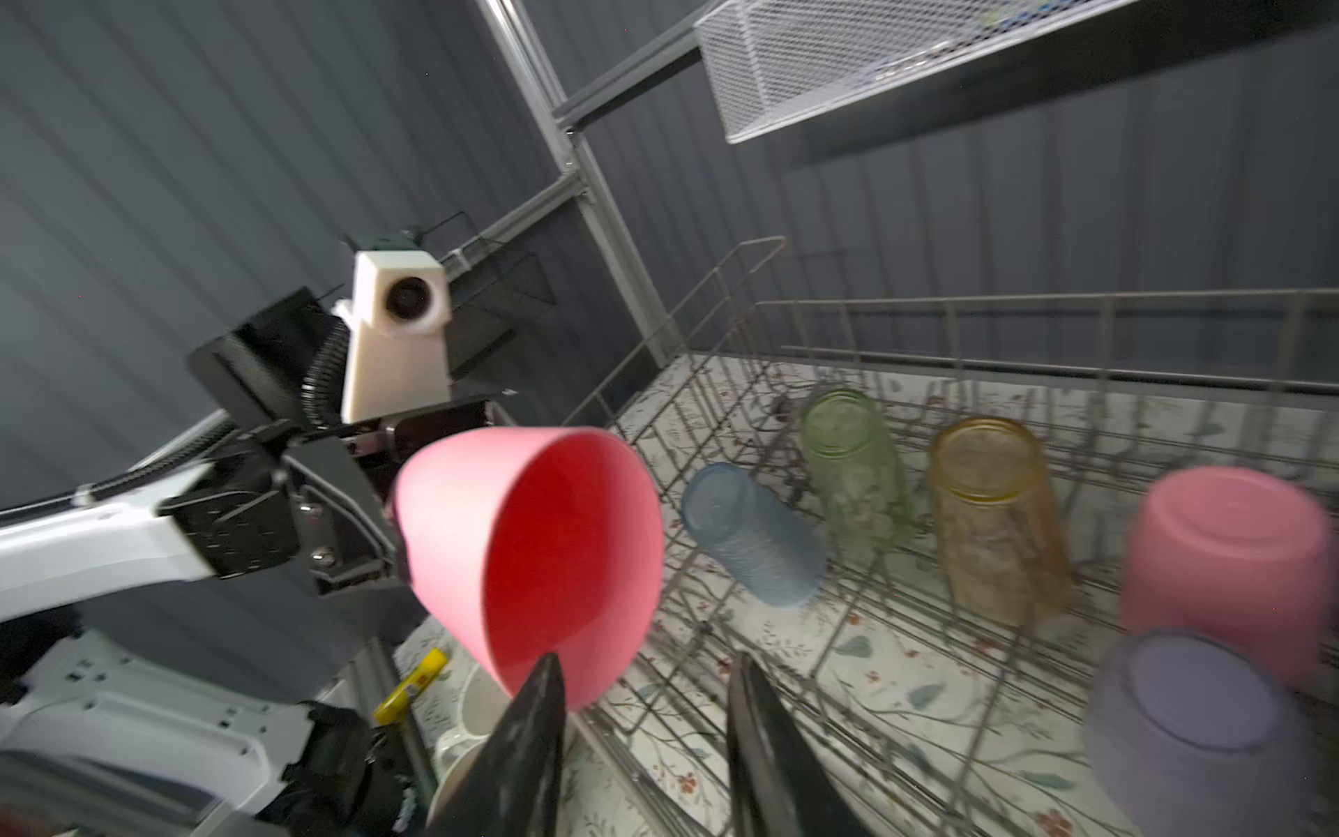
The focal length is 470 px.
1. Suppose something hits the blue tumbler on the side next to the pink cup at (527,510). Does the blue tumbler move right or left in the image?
Right.
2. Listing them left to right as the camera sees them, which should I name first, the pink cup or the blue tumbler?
The pink cup.
